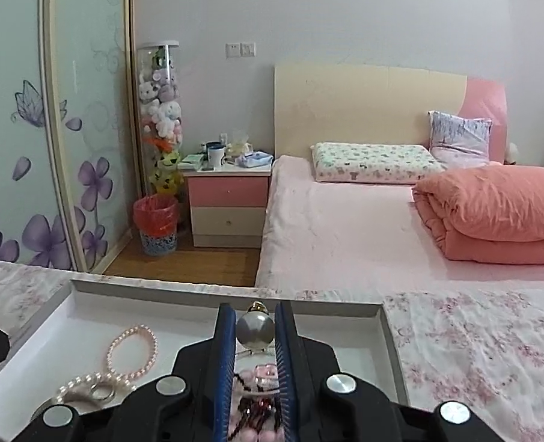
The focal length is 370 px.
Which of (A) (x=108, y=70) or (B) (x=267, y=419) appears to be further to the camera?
(A) (x=108, y=70)

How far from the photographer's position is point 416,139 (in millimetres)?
2060

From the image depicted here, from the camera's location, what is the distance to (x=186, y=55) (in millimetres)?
2045

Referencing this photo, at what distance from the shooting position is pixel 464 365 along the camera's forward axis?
0.286m

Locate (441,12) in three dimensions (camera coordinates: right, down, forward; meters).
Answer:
(1.057, -1.271, 1.849)

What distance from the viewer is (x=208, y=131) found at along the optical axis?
2214 mm

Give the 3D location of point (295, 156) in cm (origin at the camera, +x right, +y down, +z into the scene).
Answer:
(13.8, -37.5, 214.8)

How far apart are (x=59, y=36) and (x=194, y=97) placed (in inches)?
37.93

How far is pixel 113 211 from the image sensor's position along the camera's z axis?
6.444 feet

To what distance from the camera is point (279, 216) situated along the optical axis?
4.608 ft

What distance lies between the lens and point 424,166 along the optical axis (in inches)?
67.09

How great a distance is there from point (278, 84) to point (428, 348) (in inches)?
76.23

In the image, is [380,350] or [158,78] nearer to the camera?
[380,350]

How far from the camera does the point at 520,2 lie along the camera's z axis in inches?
68.68

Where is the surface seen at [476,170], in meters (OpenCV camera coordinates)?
(0.754, -0.184, 1.210)

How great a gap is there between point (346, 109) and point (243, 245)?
3.211ft

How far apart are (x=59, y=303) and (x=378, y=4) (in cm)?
223.3

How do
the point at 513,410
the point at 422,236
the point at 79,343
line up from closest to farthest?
the point at 513,410 → the point at 79,343 → the point at 422,236

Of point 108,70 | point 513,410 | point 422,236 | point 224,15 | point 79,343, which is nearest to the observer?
point 513,410

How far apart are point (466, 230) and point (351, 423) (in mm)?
1095

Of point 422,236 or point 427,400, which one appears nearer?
point 427,400

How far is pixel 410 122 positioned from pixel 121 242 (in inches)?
72.75

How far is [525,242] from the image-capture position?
38.55 inches
